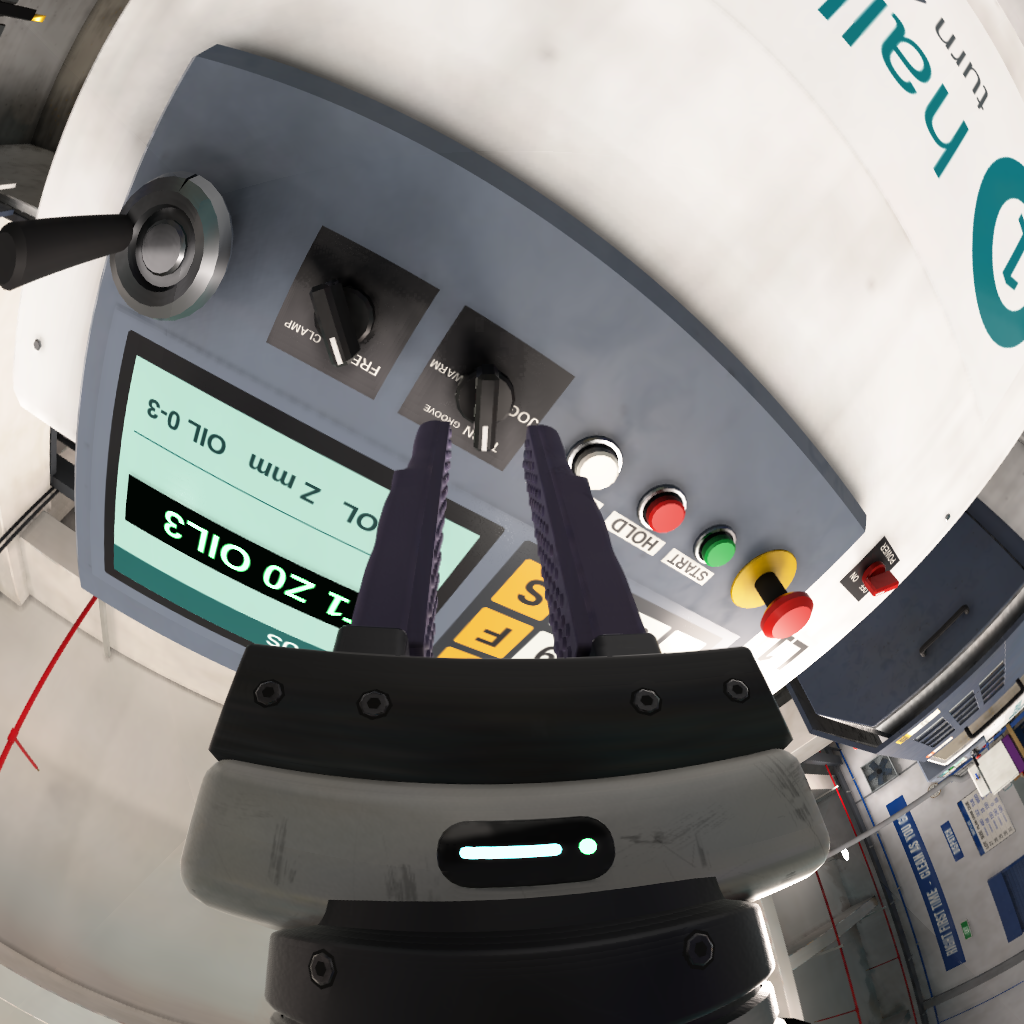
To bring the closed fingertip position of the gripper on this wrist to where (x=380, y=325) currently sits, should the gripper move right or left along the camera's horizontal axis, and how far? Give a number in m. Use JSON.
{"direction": "left", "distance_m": 0.049}

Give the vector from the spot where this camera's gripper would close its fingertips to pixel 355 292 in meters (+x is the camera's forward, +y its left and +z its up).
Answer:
(0.002, 0.056, 0.066)

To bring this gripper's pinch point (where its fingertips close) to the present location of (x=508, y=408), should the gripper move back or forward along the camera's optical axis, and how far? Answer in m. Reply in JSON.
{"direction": "forward", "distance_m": 0.037}

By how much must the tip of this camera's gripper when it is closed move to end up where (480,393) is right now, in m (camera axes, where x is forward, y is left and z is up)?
(0.013, 0.004, 0.022)

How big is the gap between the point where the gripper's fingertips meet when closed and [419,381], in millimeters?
59

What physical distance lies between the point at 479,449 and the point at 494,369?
34 millimetres

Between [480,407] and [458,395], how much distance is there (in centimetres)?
2.2

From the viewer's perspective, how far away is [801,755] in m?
4.34

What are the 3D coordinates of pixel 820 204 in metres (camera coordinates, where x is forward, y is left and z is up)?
(0.172, -0.169, 0.168)

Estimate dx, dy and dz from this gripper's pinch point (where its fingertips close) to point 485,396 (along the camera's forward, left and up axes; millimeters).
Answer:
(13, 2, 21)

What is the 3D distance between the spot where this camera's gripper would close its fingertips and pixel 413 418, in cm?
6.2

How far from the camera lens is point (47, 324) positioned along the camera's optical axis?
167 mm

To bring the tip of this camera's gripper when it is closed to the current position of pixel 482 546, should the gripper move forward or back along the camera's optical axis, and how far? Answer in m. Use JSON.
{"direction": "forward", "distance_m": 0.091}

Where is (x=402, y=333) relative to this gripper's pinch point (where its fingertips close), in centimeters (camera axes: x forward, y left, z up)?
(2.2, 3.9, 5.3)

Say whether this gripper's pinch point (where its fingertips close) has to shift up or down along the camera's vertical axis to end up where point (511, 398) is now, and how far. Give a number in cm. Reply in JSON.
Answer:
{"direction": "up", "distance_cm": 2.5}

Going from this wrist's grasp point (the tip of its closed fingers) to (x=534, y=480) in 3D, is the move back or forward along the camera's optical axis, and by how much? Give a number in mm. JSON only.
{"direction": "back", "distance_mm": 30}

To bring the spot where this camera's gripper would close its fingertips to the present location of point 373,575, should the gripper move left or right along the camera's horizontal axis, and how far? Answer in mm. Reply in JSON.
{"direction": "left", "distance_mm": 19}

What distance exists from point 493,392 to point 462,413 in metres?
0.03

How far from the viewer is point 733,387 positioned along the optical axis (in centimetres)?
21.2

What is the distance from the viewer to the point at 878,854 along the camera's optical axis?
5.22 meters
